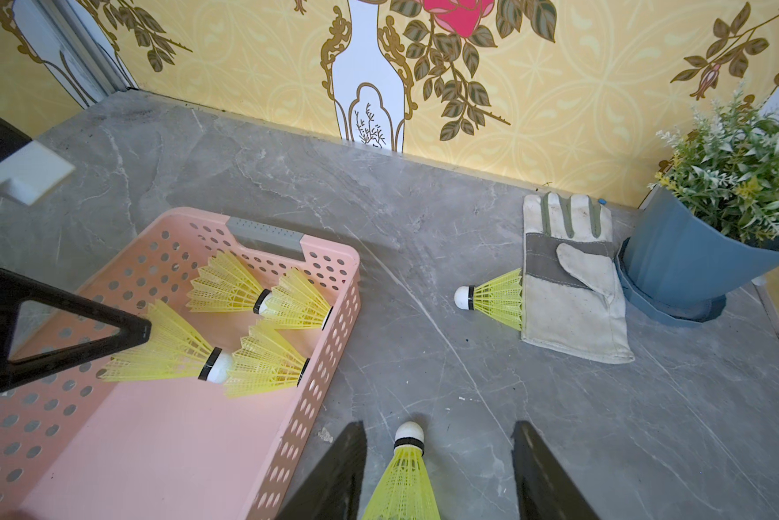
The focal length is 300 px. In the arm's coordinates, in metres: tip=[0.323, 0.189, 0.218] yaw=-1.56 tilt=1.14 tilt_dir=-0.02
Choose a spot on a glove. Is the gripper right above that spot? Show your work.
Glove: pixel (575, 323)
Where the gripper would land: (420, 488)
Offset right in the picture ≈ 0.184 m
Offset up in the picture ≈ 0.160 m
Picture right, in the arm's axes = (cos(yaw), sin(yaw)) = (cos(-1.56), sin(-1.56)) = (0.011, -1.000)
Picture up, in the arm's axes = (-sin(yaw), cos(yaw)) = (1.000, 0.011)
Move = offset right × picture right + offset up × picture up = 0.184 × (0.011, -1.000) + 0.160 × (1.000, 0.011) = (0.162, -0.182) m
Target = tip + move = (0.323, 0.189) + (0.162, -0.182) = (0.485, 0.007) m
Length of the move = √(0.162² + (-0.182)²) = 0.244 m
Lined up (within 0.02 m)? 0.244 ≥ 0.02, so no
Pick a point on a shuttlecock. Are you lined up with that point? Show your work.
Shuttlecock: pixel (496, 297)
Where the gripper would land: (420, 488)
Offset right in the picture ≈ 0.079 m
Offset up in the picture ≈ 0.165 m
Picture right, in the arm's axes = (cos(yaw), sin(yaw)) = (cos(-1.56), sin(-1.56)) = (0.011, -1.000)
Picture up, in the arm's axes = (-sin(yaw), cos(yaw)) = (1.000, 0.011)
Move = offset right × picture right + offset up × picture up = 0.079 × (0.011, -1.000) + 0.165 × (1.000, 0.011) = (0.166, -0.077) m
Target = tip + move = (0.323, 0.189) + (0.166, -0.077) = (0.489, 0.112) m
Length of the move = √(0.166² + (-0.077)²) = 0.183 m
Lined up (within 0.02 m)? 0.183 ≥ 0.02, so no
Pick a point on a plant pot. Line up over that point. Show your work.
Plant pot: pixel (687, 264)
Where the gripper would land: (420, 488)
Offset right in the picture ≈ 0.282 m
Offset up in the picture ≈ 0.188 m
Picture right, in the arm's axes = (cos(yaw), sin(yaw)) = (cos(-1.56), sin(-1.56)) = (0.011, -1.000)
Picture up, in the arm's axes = (-sin(yaw), cos(yaw)) = (1.000, 0.011)
Move = offset right × picture right + offset up × picture up = 0.282 × (0.011, -1.000) + 0.188 × (1.000, 0.011) = (0.191, -0.280) m
Target = tip + move = (0.323, 0.189) + (0.191, -0.280) = (0.514, -0.091) m
Length of the move = √(0.191² + (-0.280)²) = 0.339 m
Lined up to begin with (within 0.02 m)? 0.339 ≥ 0.02, so no
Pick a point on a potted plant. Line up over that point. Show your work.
Potted plant: pixel (731, 219)
Where the gripper would land: (420, 488)
Offset right in the picture ≈ 0.312 m
Offset up in the picture ≈ 0.213 m
Picture right, in the arm's axes = (cos(yaw), sin(yaw)) = (cos(-1.56), sin(-1.56)) = (0.011, -1.000)
Picture up, in the arm's axes = (-sin(yaw), cos(yaw)) = (1.000, 0.011)
Move = offset right × picture right + offset up × picture up = 0.312 × (0.011, -1.000) + 0.213 × (1.000, 0.011) = (0.216, -0.310) m
Target = tip + move = (0.323, 0.189) + (0.216, -0.310) = (0.539, -0.121) m
Length of the move = √(0.216² + (-0.310)²) = 0.378 m
Lined up to begin with (within 0.02 m)? 0.378 ≥ 0.02, so no
